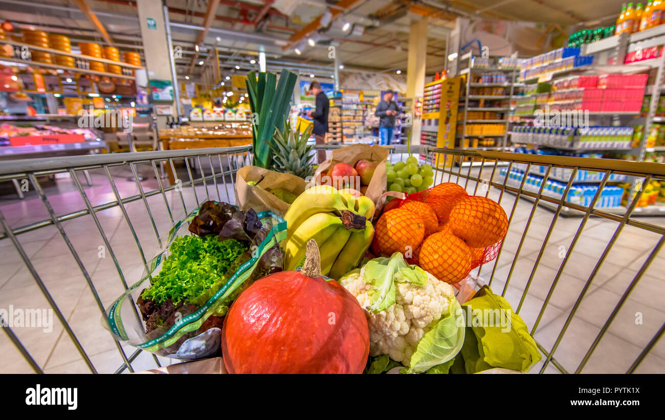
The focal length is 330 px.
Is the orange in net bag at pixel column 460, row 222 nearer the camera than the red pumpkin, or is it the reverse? The red pumpkin
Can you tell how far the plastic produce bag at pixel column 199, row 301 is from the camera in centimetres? Approximately 42.9 cm
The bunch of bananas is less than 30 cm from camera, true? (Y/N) N
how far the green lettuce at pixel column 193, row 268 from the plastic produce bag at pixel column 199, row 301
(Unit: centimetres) Approximately 5.3 cm
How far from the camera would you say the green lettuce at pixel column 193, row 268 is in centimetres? Approximately 45.9 cm
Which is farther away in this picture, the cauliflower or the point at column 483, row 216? The point at column 483, row 216
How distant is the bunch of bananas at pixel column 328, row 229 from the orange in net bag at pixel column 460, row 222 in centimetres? Approximately 24.0 cm
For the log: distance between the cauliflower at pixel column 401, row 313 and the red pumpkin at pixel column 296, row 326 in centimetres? Approximately 17.6 cm
